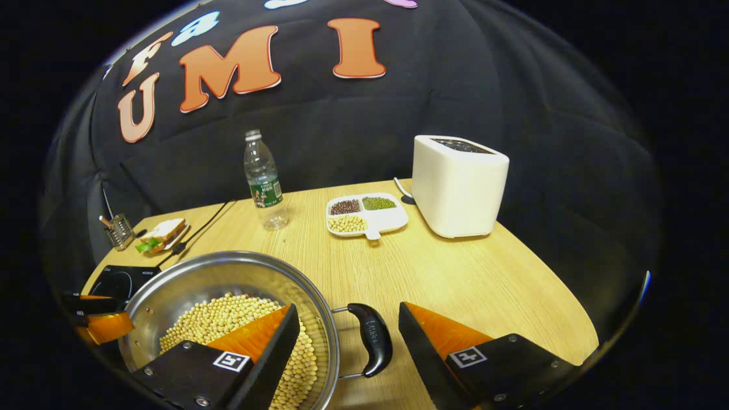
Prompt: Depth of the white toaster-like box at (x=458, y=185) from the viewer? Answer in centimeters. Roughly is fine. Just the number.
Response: 30

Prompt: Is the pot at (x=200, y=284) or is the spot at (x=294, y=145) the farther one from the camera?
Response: spot at (x=294, y=145)

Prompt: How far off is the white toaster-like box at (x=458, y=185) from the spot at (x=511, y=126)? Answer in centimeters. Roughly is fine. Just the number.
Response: 63

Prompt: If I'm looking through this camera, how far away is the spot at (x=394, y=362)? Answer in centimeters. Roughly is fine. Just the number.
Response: 15

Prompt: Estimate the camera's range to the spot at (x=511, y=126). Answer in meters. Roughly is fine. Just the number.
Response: 0.62

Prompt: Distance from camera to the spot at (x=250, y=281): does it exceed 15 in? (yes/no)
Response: No

